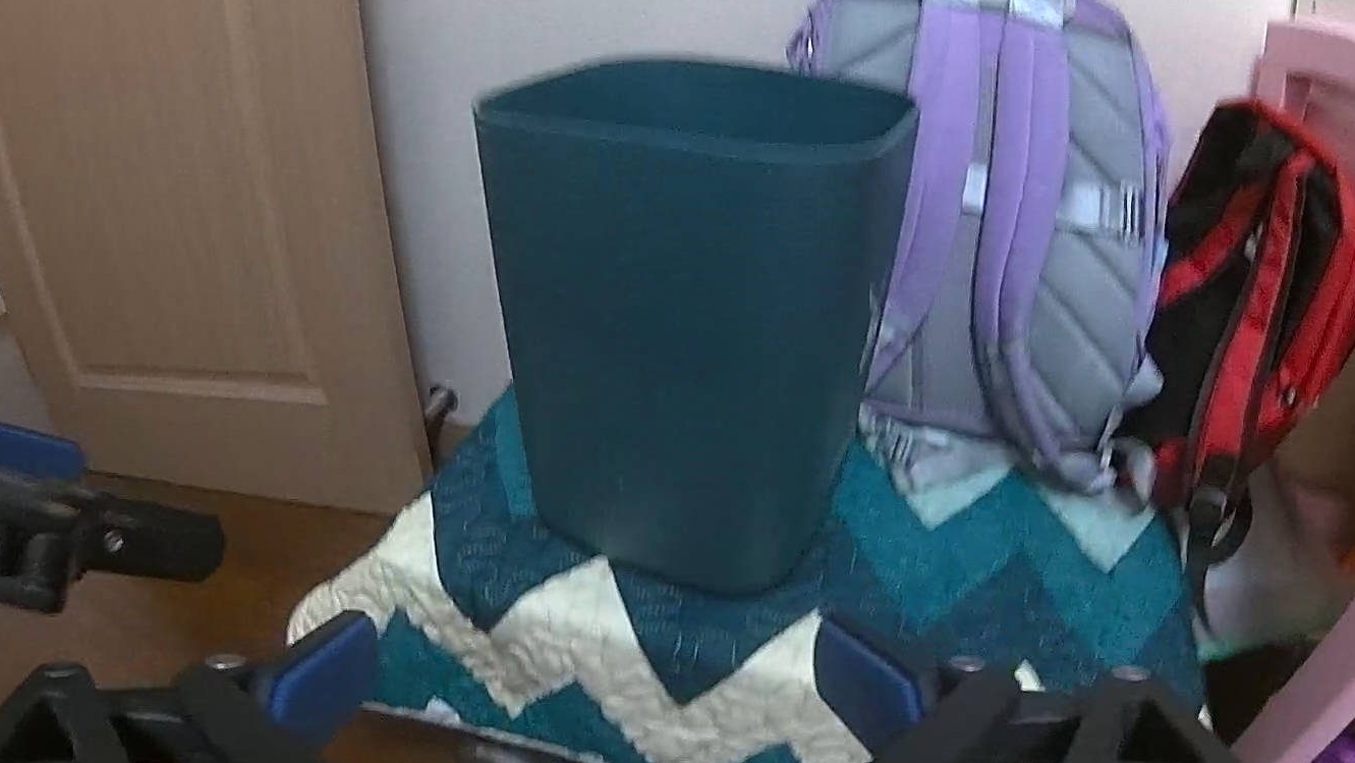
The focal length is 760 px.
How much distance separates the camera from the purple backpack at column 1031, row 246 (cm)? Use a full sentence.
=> The purple backpack at column 1031, row 246 appears at a camera distance of 49.9 cm.
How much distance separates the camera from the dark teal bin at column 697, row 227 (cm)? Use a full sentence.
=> The dark teal bin at column 697, row 227 appears at a camera distance of 32.2 cm.
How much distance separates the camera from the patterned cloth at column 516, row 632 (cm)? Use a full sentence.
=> The patterned cloth at column 516, row 632 appears at a camera distance of 49.4 cm.
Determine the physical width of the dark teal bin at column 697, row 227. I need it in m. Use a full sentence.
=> The dark teal bin at column 697, row 227 is roughly 0.201 m across.
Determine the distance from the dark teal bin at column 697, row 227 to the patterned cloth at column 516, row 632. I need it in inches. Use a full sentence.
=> The patterned cloth at column 516, row 632 lies at a distance from the dark teal bin at column 697, row 227 of about 11.7 in.
